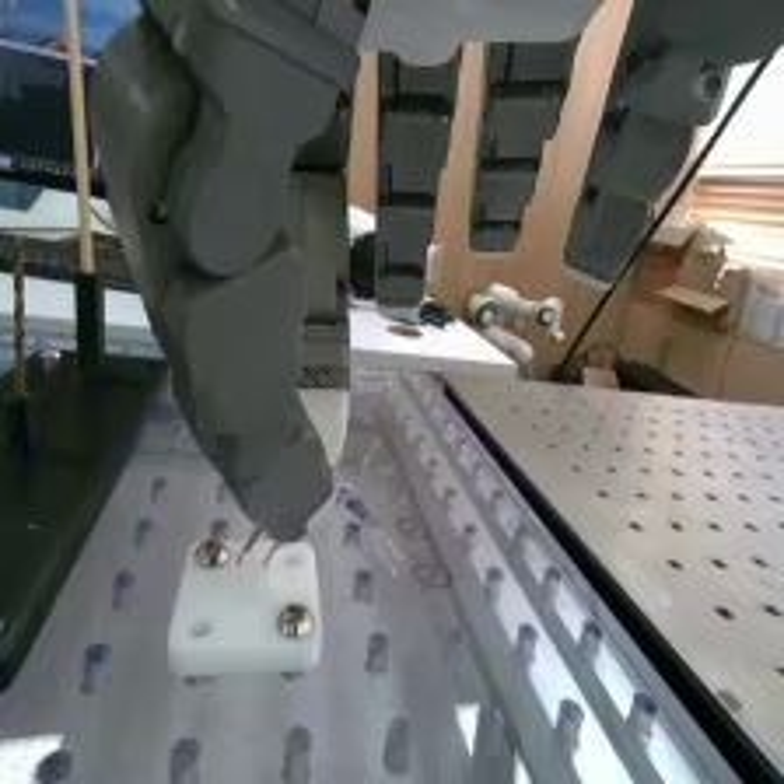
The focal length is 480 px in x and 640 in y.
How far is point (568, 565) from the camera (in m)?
0.191
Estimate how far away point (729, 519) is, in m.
0.252
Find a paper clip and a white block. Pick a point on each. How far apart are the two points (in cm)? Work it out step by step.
Paper clip: at (250, 547), depth ≈ 15.3 cm
White block: at (229, 656), depth ≈ 12.4 cm
Difference across the image ≈ 1.4 cm
Depth difference = 15.3 - 12.4 = 2.9 cm
Straight-line distance = √(difference across the image² + depth difference²) = √(1.4² + 2.9²) = 3.2 cm
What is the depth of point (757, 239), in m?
2.680
